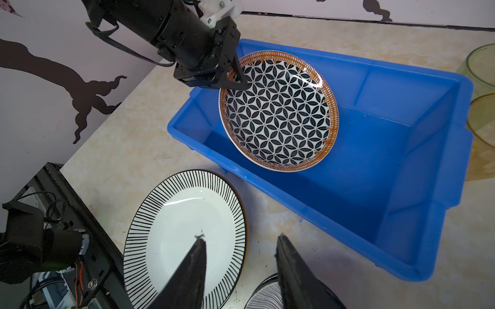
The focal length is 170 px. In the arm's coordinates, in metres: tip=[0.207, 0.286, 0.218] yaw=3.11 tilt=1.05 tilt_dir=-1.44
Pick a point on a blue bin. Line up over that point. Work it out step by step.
Blue bin: pixel (379, 193)
Spot straight below the gripper: (275, 255)
Error right in the image ≈ 0.165 m
Error up in the image ≈ 0.072 m
Image right, in the arm's axes = (cos(yaw), sin(yaw)) = (cos(3.11), sin(3.11)) = (-1.000, 0.032)
Image up, in the arm's axes = (-sin(yaw), cos(yaw)) = (-0.032, -1.000)
Move = error right · image right + error up · image up = 0.165 · (-1.000, 0.032) + 0.072 · (-0.032, -1.000) = (-0.167, -0.067) m
New position = tip + move = (0.207, 0.286) + (-0.167, -0.067) = (0.040, 0.219) m
Length of the move = √((-0.167)² + (-0.067)²) = 0.180 m
Lined up to begin with (within 0.02 m)? 0.180 ≥ 0.02, so no
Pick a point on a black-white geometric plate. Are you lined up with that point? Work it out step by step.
Black-white geometric plate: pixel (193, 205)
Spot straight below the gripper: (275, 255)
Error right in the image ≈ -0.145 m
Error up in the image ≈ 0.080 m
Image right, in the arm's axes = (cos(yaw), sin(yaw)) = (cos(3.11), sin(3.11)) = (-1.000, 0.032)
Image up, in the arm's axes = (-sin(yaw), cos(yaw)) = (-0.032, -1.000)
Move = error right · image right + error up · image up = -0.145 · (-1.000, 0.032) + 0.080 · (-0.032, -1.000) = (0.142, -0.085) m
New position = tip + move = (0.207, 0.286) + (0.142, -0.085) = (0.349, 0.201) m
Length of the move = √(0.142² + (-0.085)²) = 0.165 m
Lined up (within 0.02 m)? 0.165 ≥ 0.02, so no
